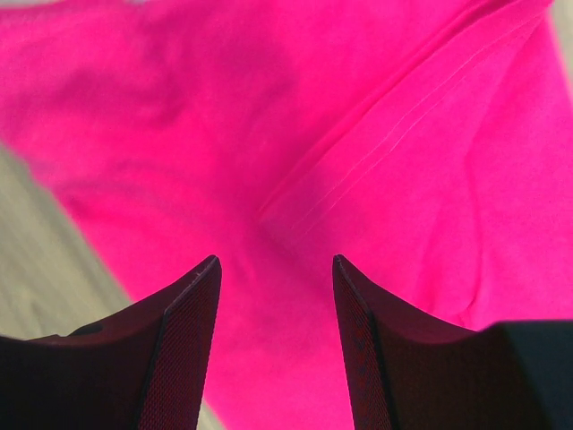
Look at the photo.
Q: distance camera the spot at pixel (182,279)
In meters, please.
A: 0.116 m, roughly.
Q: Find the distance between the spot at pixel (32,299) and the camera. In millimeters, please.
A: 196 mm from the camera.
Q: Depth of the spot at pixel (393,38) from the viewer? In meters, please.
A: It's about 0.153 m away.
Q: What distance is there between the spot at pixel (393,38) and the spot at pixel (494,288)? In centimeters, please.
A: approx 13.8 cm
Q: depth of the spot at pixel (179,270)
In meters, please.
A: Roughly 0.187 m from the viewpoint.
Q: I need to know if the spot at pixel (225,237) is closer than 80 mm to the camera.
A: No.
